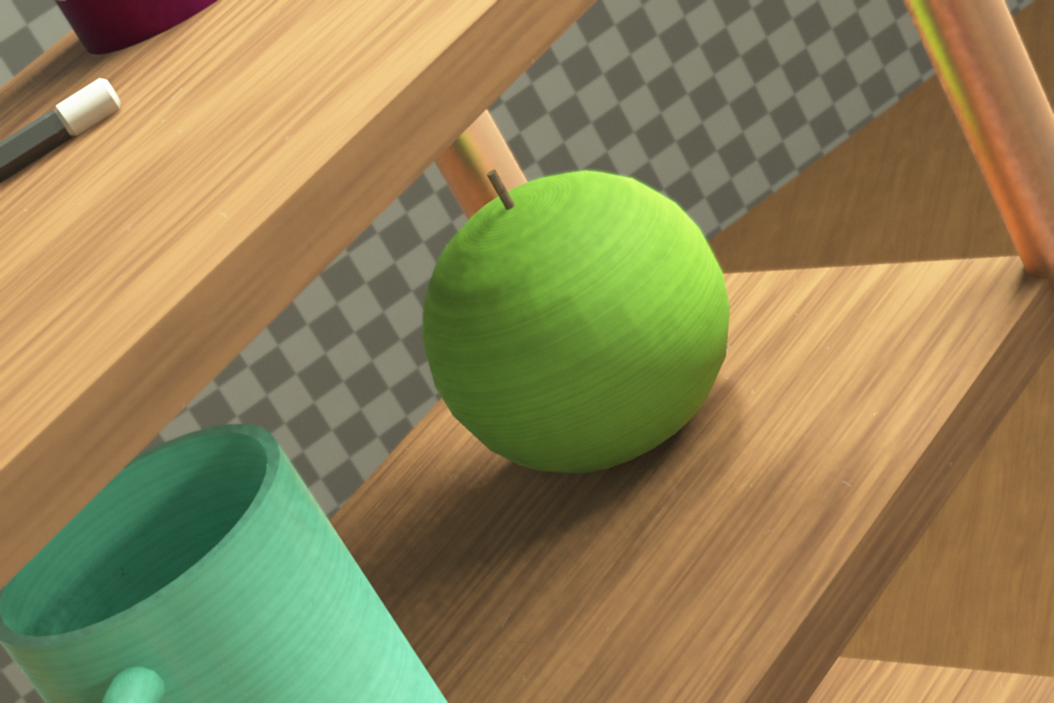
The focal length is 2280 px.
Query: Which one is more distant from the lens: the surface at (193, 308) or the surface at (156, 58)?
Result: the surface at (156, 58)
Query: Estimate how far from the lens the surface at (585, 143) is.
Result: around 152.5 inches
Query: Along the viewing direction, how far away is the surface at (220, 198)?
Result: around 15.9 inches
